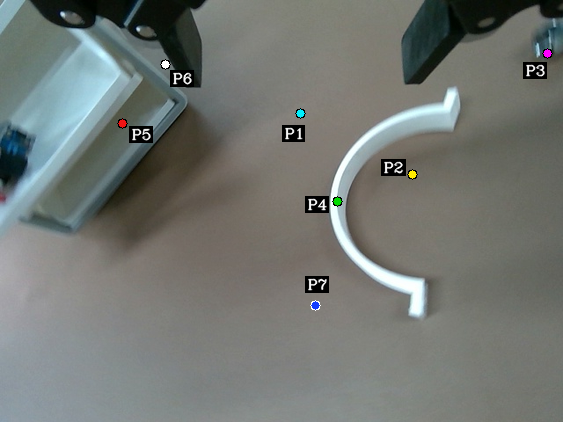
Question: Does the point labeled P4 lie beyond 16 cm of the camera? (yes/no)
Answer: Yes.

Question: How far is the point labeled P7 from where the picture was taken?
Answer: 30 cm.

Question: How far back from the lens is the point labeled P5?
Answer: 50 cm.

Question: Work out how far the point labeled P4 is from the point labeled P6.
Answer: 44 cm.

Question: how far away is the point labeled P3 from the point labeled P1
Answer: 23 cm.

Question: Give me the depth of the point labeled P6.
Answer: 58 cm.

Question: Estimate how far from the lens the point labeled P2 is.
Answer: 31 cm.

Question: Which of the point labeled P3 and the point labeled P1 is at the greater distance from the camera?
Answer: The point labeled P1.

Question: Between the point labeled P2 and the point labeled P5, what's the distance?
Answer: 41 cm.

